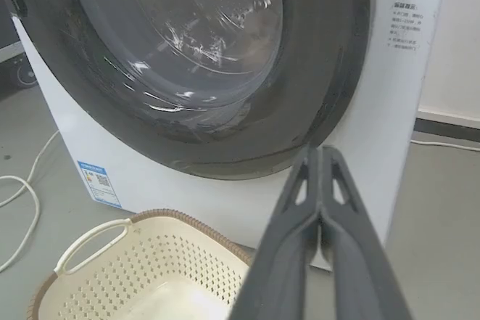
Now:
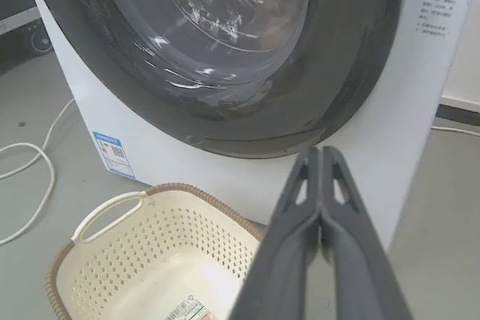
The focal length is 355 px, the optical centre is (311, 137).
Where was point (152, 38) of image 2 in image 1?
[133, 63]
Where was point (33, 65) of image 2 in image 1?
[19, 98]
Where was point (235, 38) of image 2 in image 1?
[217, 62]
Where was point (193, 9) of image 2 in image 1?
[173, 35]
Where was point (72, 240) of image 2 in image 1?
[55, 272]
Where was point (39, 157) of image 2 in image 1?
[24, 190]
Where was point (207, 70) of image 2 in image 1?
[187, 93]
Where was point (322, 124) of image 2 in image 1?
[307, 139]
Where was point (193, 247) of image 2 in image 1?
[181, 275]
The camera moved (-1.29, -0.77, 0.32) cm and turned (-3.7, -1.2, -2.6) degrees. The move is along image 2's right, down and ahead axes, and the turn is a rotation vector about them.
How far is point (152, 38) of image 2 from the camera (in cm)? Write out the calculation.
Same point in image 1: (133, 63)
Lens distortion: small
With the camera's turn undone = (133, 63) rotated by (3.7, 1.2, 2.6) degrees = (143, 32)
Parallax in x = 143 - 152 = -9 px, too small to triangulate
Estimated depth: about 51.5 cm
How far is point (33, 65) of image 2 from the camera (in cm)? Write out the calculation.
Same point in image 1: (19, 98)
Lens distortion: too large to triangulate
Estimated depth: about 118.1 cm
